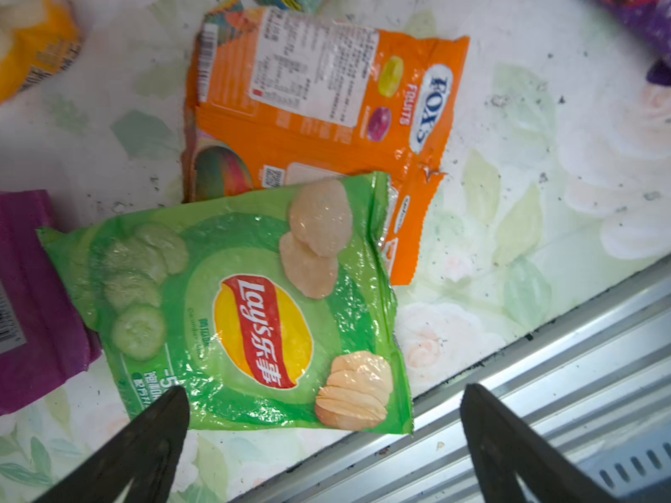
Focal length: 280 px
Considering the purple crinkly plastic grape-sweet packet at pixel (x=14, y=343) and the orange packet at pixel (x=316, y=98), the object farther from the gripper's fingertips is the purple crinkly plastic grape-sweet packet.
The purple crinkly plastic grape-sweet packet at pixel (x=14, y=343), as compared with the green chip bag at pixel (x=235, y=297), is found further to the left in the image.
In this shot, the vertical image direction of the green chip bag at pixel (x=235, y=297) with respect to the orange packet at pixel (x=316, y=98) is down.
